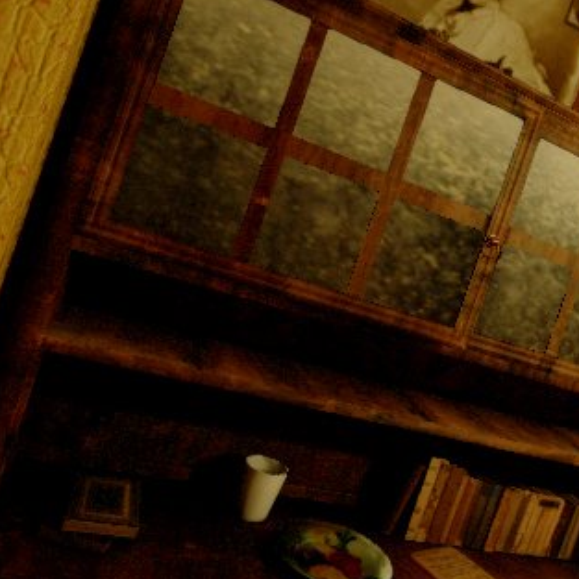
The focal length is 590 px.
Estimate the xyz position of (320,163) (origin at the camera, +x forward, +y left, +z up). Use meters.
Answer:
(1.25, -0.07, 0.27)

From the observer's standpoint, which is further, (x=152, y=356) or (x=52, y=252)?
(x=152, y=356)

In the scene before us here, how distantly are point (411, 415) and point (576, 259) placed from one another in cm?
59

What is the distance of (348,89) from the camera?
1.23 meters

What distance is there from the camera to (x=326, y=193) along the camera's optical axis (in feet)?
4.13

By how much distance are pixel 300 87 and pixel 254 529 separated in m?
1.07

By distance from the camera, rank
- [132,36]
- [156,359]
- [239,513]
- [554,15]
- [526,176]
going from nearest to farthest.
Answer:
[132,36] < [156,359] < [526,176] < [239,513] < [554,15]

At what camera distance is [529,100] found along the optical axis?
128 cm

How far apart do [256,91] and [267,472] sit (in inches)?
39.0

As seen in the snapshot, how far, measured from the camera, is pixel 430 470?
5.50 feet

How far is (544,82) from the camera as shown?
1.83 metres

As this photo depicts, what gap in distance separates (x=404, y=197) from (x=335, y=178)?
0.16 meters

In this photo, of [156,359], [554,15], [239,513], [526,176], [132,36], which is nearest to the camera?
[132,36]

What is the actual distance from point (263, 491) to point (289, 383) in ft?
1.08

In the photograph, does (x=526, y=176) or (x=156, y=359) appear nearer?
(x=156, y=359)

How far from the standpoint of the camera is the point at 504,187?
51.2 inches

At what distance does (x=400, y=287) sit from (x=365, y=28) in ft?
1.84

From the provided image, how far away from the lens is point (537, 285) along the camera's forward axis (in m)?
1.45

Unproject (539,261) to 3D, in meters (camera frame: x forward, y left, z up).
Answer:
(1.44, -0.65, 0.07)

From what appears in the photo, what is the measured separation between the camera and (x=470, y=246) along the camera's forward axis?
1321mm

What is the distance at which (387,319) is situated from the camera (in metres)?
1.31

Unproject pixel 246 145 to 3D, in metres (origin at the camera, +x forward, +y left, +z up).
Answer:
(1.22, 0.08, 0.29)

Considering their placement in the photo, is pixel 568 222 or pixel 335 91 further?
pixel 568 222
